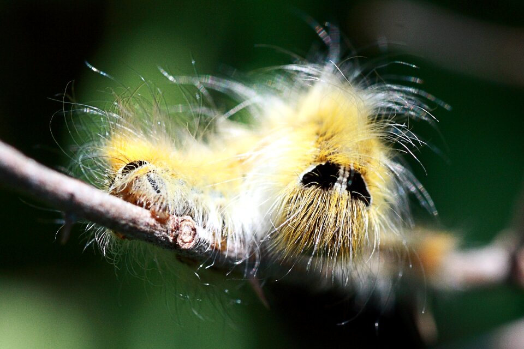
Find the depth of the pale caterpillar at <276, 166>. No need to be exact. ~0.08 m
Give an estimate of the distance between the spot at pixel <387, 93> and the spot at pixel <389, 198>. No need to be exact. ~0.01 m
What's the depth of the knot on branch at <183, 232> in this frame? No need to be exact. ~0.06 m
Tell me the distance from the viewpoint to the spot at pixel <387, 93>. No need to be exact. ~0.08 m
the depth at the spot at pixel <292, 203>? No need to be exact. ~0.07 m
Estimate how far from the lens the spot at pixel <287, 181> is. No need to be exact. ~0.07 m
